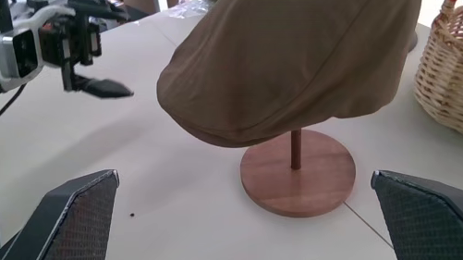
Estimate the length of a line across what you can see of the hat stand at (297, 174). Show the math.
Physical size ≈ 13.5 cm
Opposite edges: (247, 192), (351, 157)
Apparent size = √((351 − 247)² + (192 − 157)²) = 110 px
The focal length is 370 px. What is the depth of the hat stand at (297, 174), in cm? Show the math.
Depth = focal length × physical size ÷ apparent size = 370 × 13.5 ÷ 110 = 45.4 cm
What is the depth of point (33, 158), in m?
0.545
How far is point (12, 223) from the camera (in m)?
0.454
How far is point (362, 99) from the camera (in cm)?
26.7
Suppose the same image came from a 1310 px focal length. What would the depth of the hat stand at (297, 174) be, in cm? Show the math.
Depth = focal length × physical size ÷ apparent size = 1310 × 13.5 ÷ 110 = 160.8 cm
